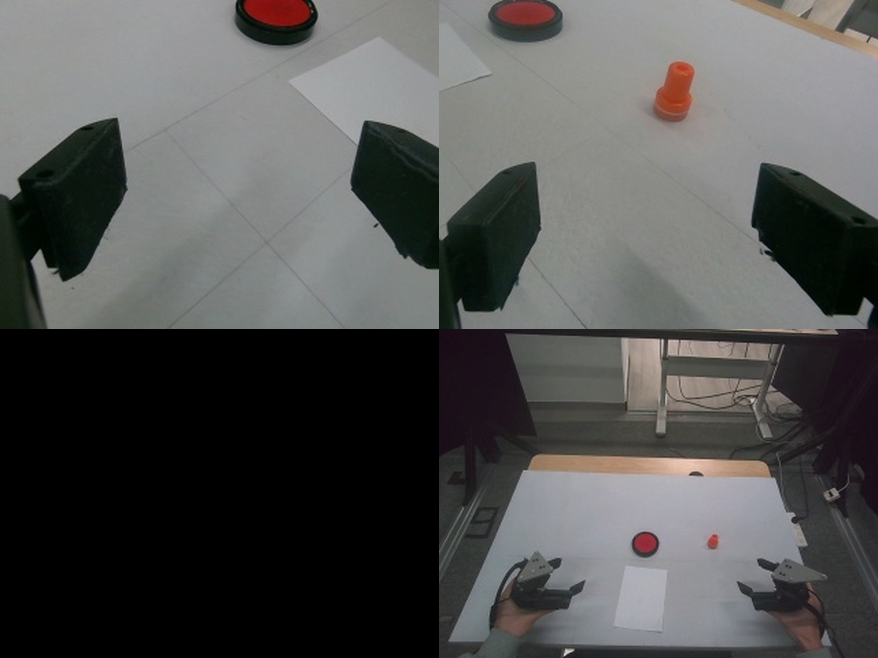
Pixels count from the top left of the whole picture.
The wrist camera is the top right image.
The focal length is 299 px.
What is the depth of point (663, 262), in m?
0.150
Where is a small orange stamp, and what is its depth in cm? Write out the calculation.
Pixel: (675, 91)
Endpoints: (672, 121), (675, 62)
Size in pixels = sqrt((675 - 672)**2 + (121 - 62)**2) = 59 px
True size ~ 4.0 cm
Distance = focal length * true size / size in pixels = 299 * 4.0 / 59 = 20.3 cm
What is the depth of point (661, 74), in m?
0.259
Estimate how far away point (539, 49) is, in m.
0.268
